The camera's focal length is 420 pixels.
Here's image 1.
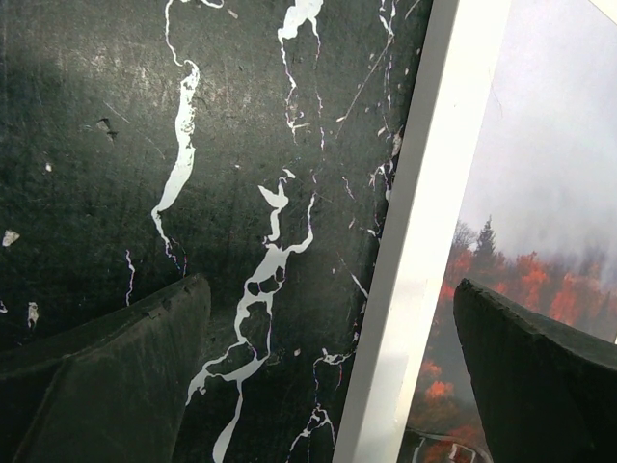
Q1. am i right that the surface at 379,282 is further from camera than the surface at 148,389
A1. yep

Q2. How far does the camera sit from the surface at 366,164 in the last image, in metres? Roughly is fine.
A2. I'd say 0.18 m.

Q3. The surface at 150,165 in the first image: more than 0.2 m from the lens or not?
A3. nope

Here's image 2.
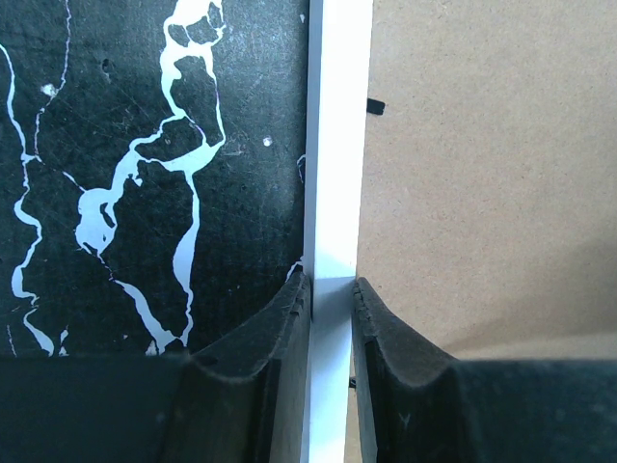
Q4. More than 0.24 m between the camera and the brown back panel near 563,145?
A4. nope

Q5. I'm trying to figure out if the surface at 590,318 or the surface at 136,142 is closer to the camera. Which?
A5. The closer one is the surface at 136,142.

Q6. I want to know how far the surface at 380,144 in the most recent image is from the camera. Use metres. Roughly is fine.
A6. 0.14 m, roughly.

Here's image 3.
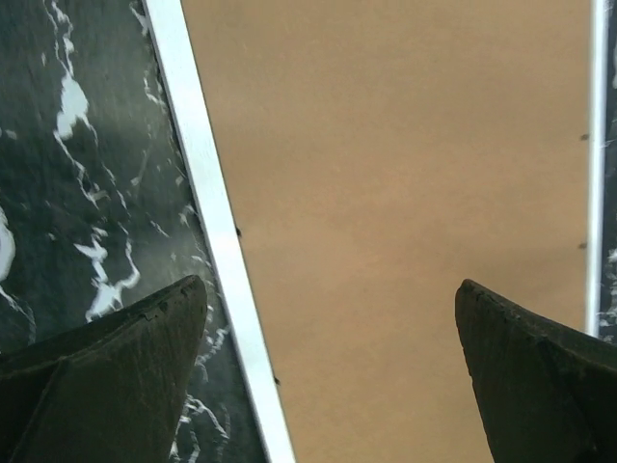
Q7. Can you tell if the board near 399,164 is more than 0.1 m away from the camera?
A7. yep

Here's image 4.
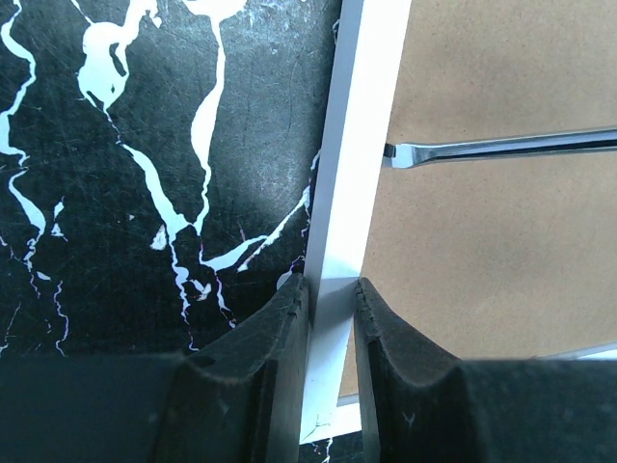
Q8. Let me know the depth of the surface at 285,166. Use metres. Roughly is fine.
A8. 0.14 m or so.

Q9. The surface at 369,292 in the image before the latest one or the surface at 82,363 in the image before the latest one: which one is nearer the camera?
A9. The closer one is the surface at 82,363 in the image before the latest one.

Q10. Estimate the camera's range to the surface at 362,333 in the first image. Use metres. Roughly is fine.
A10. Roughly 0.20 m.

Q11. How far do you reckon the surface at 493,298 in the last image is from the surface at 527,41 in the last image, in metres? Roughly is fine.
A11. Close to 0.11 m.

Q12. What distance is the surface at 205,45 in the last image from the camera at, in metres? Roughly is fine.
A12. I'd say 0.12 m.

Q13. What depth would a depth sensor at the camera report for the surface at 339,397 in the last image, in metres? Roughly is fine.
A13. 0.17 m or so.

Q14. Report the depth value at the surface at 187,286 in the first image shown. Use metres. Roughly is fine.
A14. 0.13 m or so.

